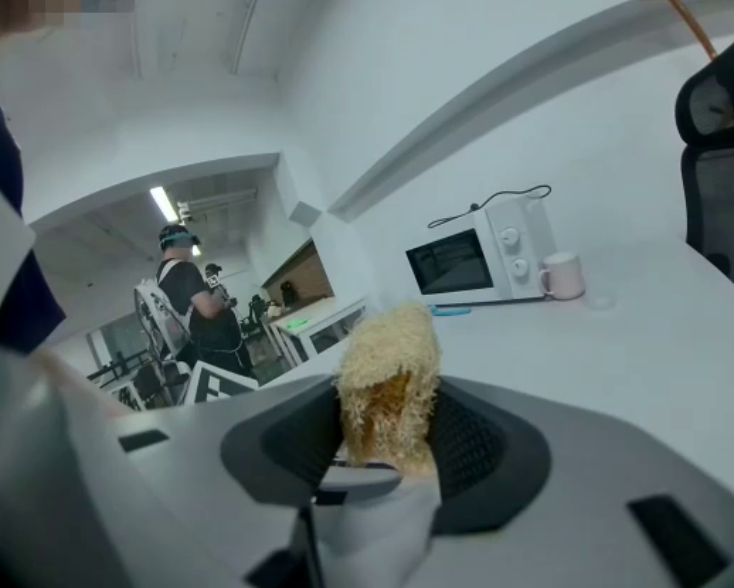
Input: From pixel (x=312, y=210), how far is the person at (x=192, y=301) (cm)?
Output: 107.6 cm
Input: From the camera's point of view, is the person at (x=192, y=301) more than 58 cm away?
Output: yes
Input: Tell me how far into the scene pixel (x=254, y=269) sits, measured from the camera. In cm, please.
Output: 484.5 cm
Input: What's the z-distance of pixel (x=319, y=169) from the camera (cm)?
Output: 146.7 cm
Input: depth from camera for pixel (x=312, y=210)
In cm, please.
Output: 161.7 cm
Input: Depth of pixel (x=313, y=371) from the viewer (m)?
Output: 0.596 m
